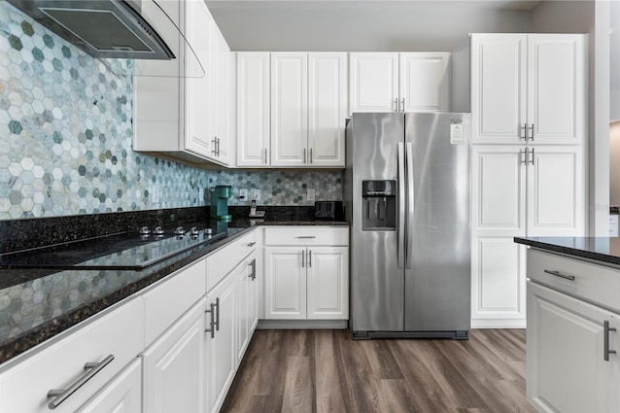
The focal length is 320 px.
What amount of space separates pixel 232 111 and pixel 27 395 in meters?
2.75

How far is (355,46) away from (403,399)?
3.13 meters

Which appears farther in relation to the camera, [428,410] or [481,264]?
[481,264]

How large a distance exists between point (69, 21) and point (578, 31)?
12.2 feet

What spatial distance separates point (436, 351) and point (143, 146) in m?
2.40

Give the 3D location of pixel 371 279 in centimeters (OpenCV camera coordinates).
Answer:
(49, 58, 256)

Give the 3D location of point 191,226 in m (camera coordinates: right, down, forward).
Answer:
(-0.78, 0.13, 2.13)

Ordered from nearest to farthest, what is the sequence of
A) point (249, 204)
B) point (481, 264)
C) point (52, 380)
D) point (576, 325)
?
point (52, 380)
point (576, 325)
point (481, 264)
point (249, 204)

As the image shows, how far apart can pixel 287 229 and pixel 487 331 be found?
1.88 meters

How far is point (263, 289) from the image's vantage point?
272 cm

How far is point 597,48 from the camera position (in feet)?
8.73

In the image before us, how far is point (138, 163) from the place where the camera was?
1899 millimetres

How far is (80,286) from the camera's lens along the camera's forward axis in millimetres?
693

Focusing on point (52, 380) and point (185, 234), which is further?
point (185, 234)

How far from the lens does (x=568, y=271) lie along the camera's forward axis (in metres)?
1.24

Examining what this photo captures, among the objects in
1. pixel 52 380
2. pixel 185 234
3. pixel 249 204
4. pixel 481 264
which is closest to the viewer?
pixel 52 380

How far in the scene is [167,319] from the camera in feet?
3.11

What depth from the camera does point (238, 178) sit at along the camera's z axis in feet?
10.7

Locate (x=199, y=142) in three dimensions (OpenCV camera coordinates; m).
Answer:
(-0.71, -0.41, 2.08)

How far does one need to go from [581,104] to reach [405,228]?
1858mm

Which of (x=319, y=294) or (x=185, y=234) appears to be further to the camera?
(x=319, y=294)

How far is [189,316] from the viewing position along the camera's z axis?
1.14m

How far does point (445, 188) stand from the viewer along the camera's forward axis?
2538 millimetres
